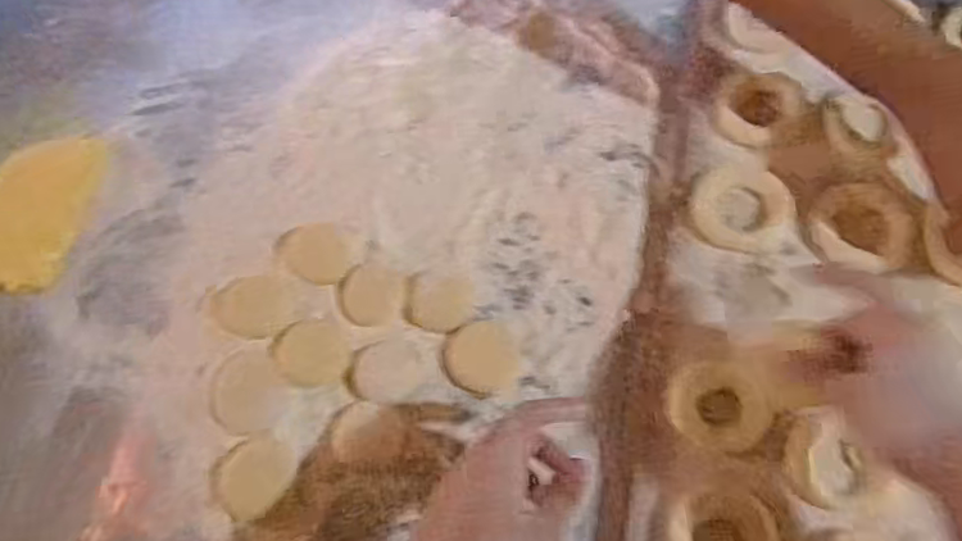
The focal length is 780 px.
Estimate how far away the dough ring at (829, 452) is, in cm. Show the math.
Edges: (824, 408), (824, 509)
Physical size ≈ 6.4 cm
Size in the image = 509 - 408 = 101 px
Depth = focal length · physical size / size in the image = 780 · 6.4 / 101 = 49.4 cm
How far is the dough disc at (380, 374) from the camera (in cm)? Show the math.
Edges: (348, 375), (422, 374)
Physical size ≈ 5.3 cm
Size in the image = √((422 - 348)² + (375 - 374)²) = 74 px
Depth = focal length · physical size / size in the image = 780 · 5.3 / 74 = 55.9 cm
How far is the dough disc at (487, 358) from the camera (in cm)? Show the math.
Edges: (441, 359), (522, 360)
Physical size ≈ 5.9 cm
Size in the image = √((522 - 441)² + (360 - 359)²) = 81 px
Depth = focal length · physical size / size in the image = 780 · 5.9 / 81 = 56.8 cm
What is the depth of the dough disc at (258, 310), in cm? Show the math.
Edges: (210, 306), (296, 306)
Physical size ≈ 6.5 cm
Size in the image = 296 - 210 = 86 px
Depth = focal length · physical size / size in the image = 780 · 6.5 / 86 = 59.0 cm
